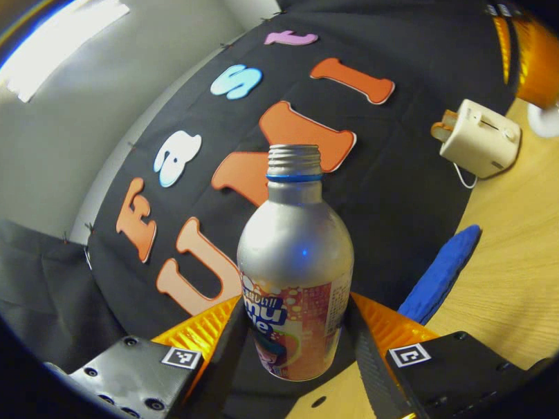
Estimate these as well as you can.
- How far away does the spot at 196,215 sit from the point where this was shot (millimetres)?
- The spot at 196,215 sits about 613 millimetres away.
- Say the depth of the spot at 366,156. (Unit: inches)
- Looks like 21.7 inches.
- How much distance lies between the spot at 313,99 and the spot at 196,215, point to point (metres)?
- About 0.560 metres.
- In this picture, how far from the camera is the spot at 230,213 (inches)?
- Around 23.1 inches.
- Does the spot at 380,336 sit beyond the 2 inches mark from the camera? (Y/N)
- Y
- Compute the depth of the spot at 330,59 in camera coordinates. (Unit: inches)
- Roughly 24.3 inches.
